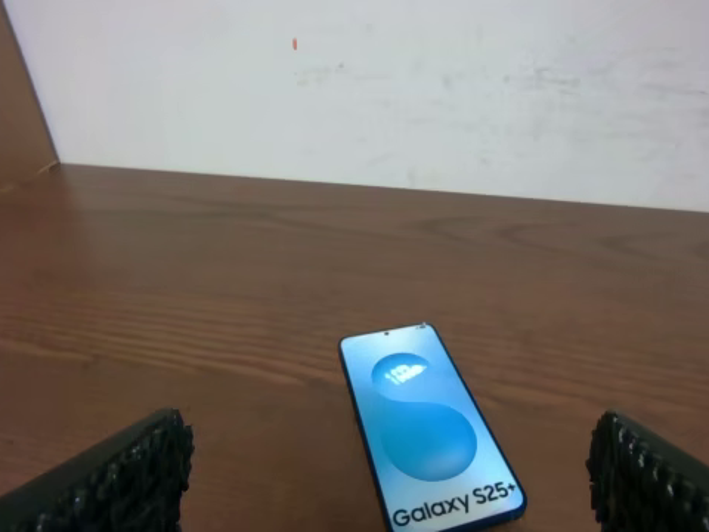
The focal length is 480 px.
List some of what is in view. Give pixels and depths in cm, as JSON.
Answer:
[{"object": "white wall", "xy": [435, 89], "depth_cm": 54.6}, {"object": "phone", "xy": [426, 429], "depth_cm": 28.5}]

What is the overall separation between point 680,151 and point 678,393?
1.126ft

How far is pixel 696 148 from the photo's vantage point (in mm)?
518

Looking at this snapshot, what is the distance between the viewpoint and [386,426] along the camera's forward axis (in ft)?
0.943

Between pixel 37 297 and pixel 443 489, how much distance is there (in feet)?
1.215

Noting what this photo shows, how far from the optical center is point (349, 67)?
1.820 ft

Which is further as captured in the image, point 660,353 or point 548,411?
point 660,353

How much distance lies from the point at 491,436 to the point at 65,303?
35.6 cm

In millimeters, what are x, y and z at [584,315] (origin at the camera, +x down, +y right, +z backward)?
(42, 193, -387)

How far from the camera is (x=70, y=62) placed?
2.051 ft

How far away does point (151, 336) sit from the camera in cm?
37.9

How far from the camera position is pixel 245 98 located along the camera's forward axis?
0.598m

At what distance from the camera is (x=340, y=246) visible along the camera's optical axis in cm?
49.4

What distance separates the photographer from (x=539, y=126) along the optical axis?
1.776 ft

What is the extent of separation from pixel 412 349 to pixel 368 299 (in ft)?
0.272

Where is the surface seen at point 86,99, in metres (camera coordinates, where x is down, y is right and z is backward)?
(-0.214, -0.344, -0.645)

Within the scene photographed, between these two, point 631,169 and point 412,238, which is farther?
point 631,169

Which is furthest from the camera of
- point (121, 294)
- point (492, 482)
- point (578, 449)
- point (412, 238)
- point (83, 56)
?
point (83, 56)
